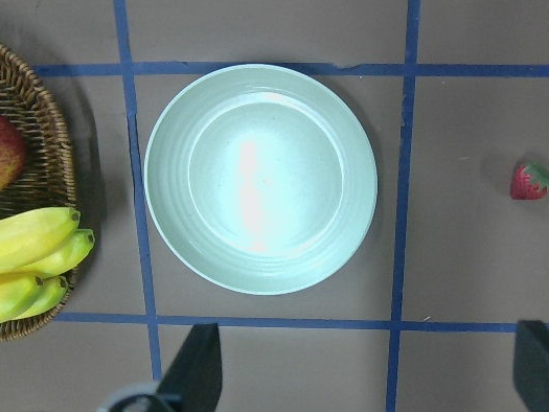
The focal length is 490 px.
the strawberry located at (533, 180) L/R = right
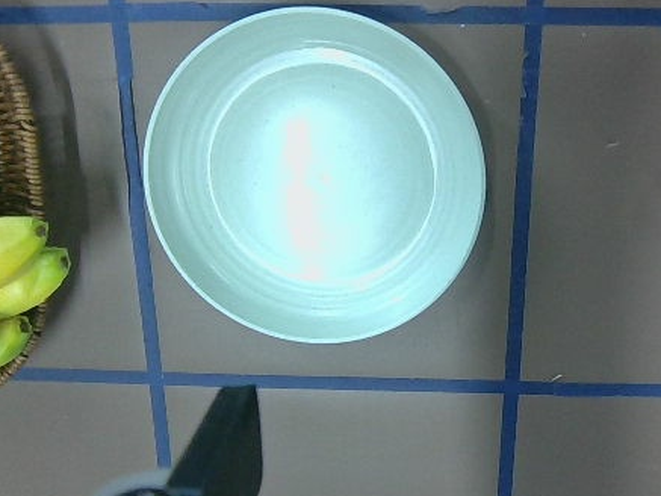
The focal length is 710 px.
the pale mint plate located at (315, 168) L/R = left
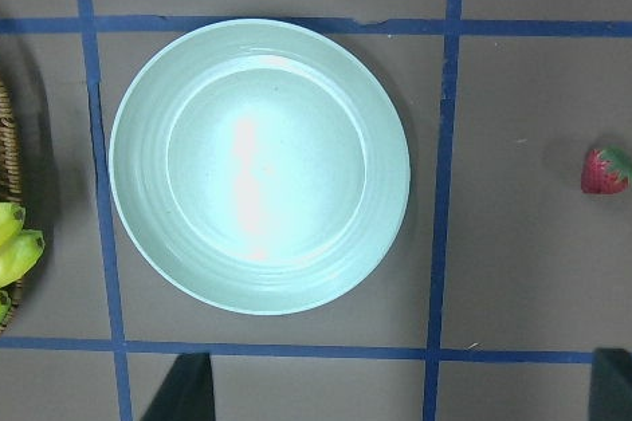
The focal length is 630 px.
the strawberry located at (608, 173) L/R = right
